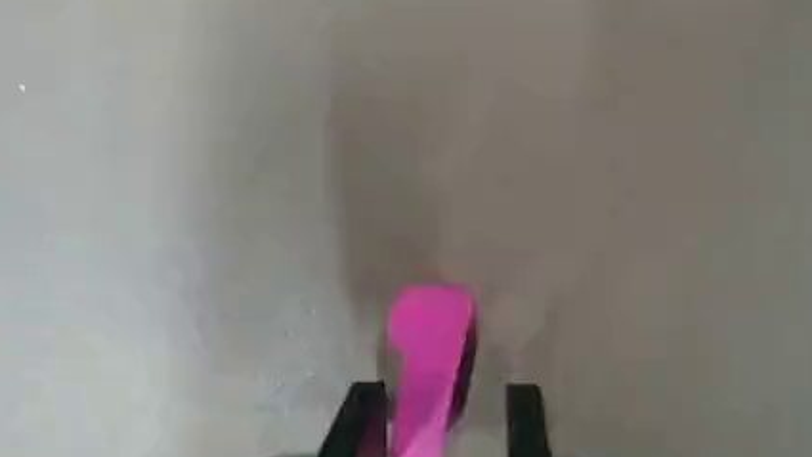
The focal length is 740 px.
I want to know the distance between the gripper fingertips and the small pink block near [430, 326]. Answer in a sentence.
The separation between the fingertips and the small pink block near [430, 326] measures 2.2 centimeters.

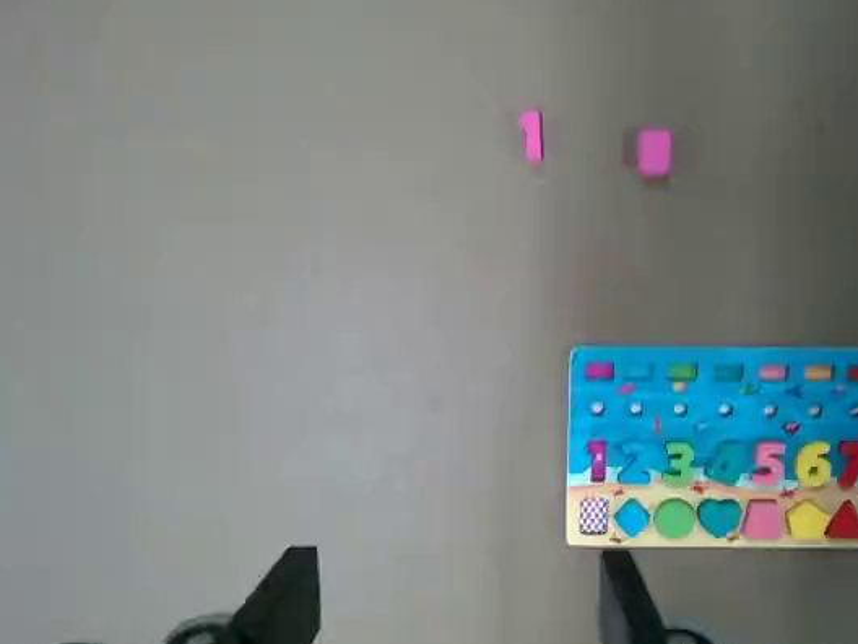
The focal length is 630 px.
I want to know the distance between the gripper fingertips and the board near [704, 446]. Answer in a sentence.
The separation between the fingertips and the board near [704, 446] measures 43.3 centimeters.

